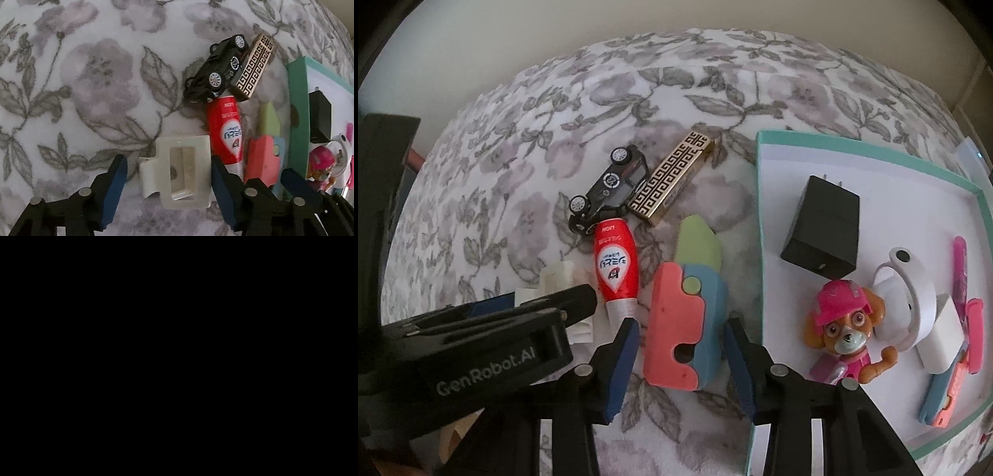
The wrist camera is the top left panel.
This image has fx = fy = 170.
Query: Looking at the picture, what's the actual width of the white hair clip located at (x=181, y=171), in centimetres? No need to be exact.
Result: 5 cm
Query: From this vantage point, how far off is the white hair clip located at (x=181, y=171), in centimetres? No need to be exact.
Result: 11 cm
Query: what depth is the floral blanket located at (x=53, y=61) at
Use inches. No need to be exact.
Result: 5 in
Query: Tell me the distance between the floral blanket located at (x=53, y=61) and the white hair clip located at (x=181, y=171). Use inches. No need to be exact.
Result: 5 in
